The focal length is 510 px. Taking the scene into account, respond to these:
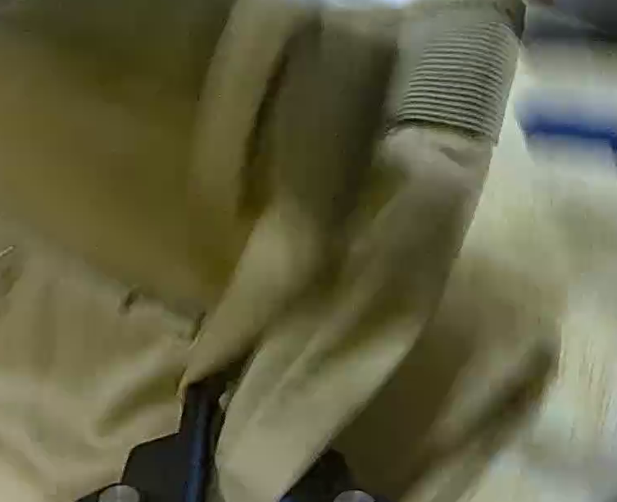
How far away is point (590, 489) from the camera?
0.398 feet

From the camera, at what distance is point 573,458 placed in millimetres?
130

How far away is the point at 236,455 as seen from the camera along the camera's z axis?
8.3 cm

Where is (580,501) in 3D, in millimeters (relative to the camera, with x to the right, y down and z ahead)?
(83, 71, 119)

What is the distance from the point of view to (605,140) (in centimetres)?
18.0

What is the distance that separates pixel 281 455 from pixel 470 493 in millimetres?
79

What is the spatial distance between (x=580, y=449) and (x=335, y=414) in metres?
0.10

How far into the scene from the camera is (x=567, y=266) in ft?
0.60

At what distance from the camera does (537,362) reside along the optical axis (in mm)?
157

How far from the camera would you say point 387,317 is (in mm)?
93

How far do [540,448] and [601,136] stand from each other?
4.95 inches

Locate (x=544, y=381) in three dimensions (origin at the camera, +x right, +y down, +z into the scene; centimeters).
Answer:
(8.1, 4.2, 15.3)

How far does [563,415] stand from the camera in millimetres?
142

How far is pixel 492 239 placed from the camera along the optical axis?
0.20 meters

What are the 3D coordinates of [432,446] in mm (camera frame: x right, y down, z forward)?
(39, 58, 140)
